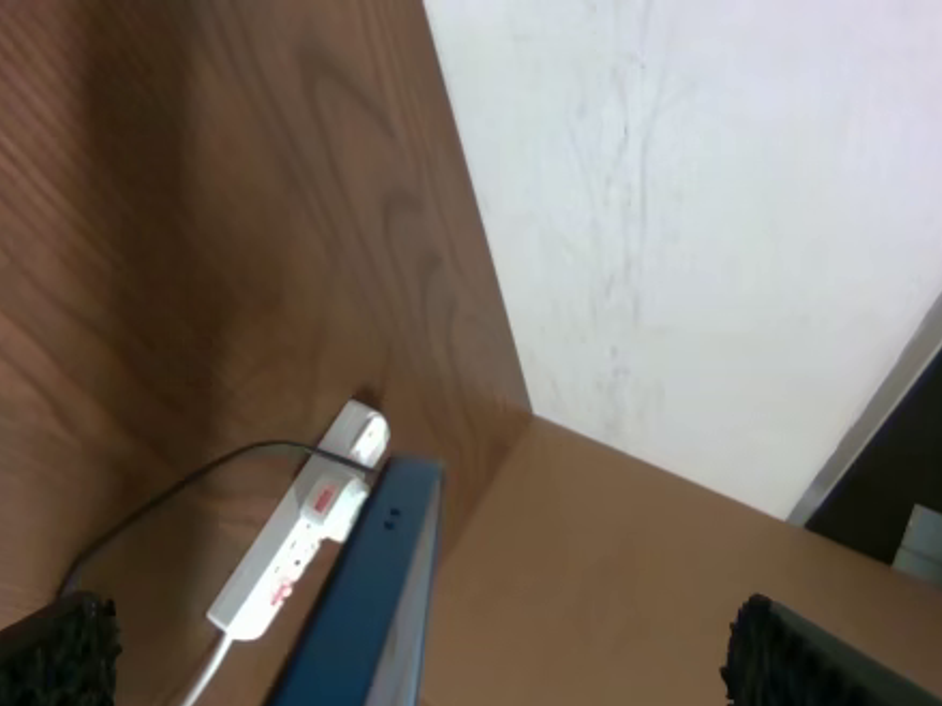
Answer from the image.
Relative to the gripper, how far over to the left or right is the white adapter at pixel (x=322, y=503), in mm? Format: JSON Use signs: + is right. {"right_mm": -81}
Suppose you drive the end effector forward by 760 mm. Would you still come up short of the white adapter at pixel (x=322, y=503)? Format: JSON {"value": false}
